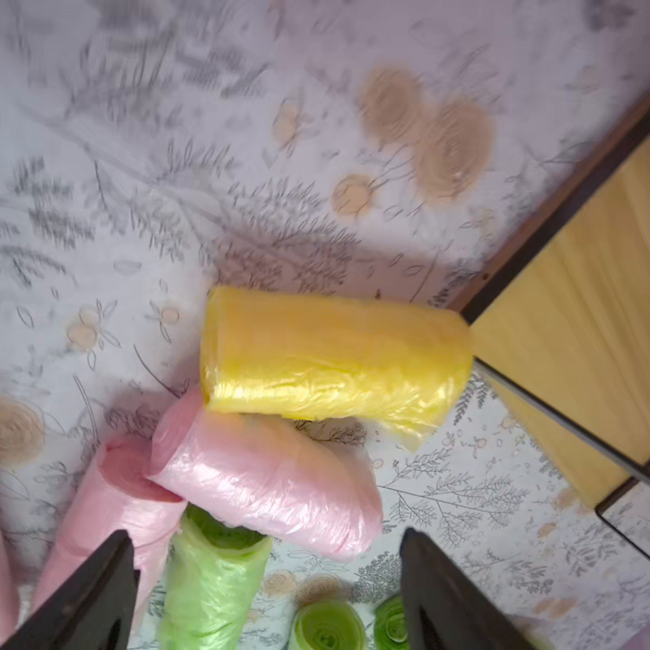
Measured sideways from the fingers, the position of the yellow roll located at (303, 357) is 0.013m right.
Only counting the approach direction, the yellow roll located at (303, 357) is forward of the fingertip plane by 0.080m.
The straight-line distance between the gripper tips and the green roll located at (327, 624) is 0.266m.
Along the tool axis, the pink roll located at (281, 483) sits beyond the tool tip by 0.073m.
The off-center distance of the pink roll located at (281, 483) from the gripper centerline is 0.004m right.
